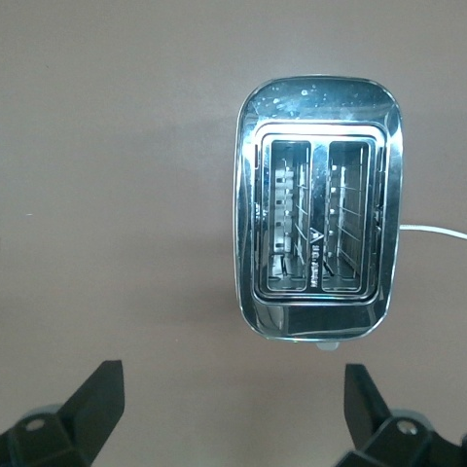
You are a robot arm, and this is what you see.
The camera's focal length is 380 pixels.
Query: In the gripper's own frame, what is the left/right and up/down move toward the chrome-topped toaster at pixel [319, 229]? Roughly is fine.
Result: right: 7 cm and up: 4 cm
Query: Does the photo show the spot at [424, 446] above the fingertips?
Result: no
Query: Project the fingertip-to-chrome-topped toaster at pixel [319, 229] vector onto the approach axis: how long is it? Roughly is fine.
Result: 19 cm
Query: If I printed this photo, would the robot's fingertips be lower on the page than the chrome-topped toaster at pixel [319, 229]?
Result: yes
